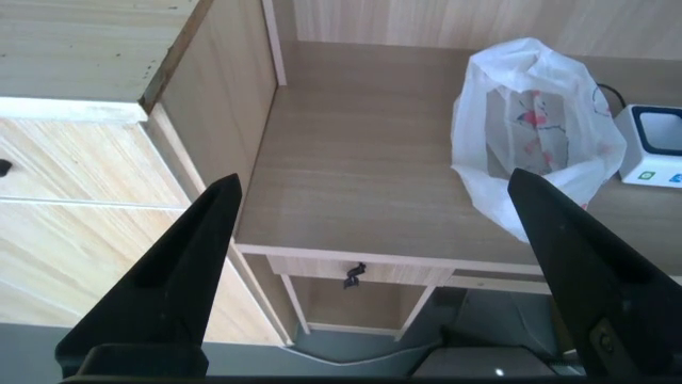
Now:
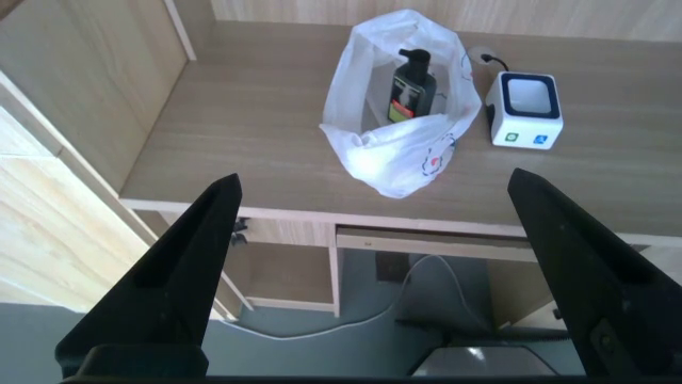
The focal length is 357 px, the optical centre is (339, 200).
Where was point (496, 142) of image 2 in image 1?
[626, 180]
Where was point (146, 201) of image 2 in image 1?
[261, 246]
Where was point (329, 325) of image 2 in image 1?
[388, 351]
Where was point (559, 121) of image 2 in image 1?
out of view
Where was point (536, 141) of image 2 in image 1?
[673, 179]
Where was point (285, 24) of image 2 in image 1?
[370, 45]
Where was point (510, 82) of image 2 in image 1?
[642, 116]
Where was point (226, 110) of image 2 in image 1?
[329, 142]
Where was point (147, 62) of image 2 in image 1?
[254, 93]
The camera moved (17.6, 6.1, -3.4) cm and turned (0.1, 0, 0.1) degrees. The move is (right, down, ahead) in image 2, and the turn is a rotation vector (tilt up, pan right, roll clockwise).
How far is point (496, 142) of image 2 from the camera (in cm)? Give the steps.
Match in image 1: (626, 180)
Lens distortion: small
With the camera's turn undone = (626, 180) rotated by (-0.1, 0, -0.1) degrees = (626, 180)
Disparity in x = 626 - 496 = 130 px
Pixels from centre = 626 - 339 = 287 px
Depth = (focal length * move right - pixels from centre * move ahead) / disparity = (357 * 17.6 - 287 * (-3.4)) / 130 = (6283.2 - (-975.8)) / 130 = 7259 / 130 = 55.8 cm
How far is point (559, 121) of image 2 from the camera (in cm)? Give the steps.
Match in image 1: out of view, so can't triangulate
Estimated depth ~ 51.9 cm
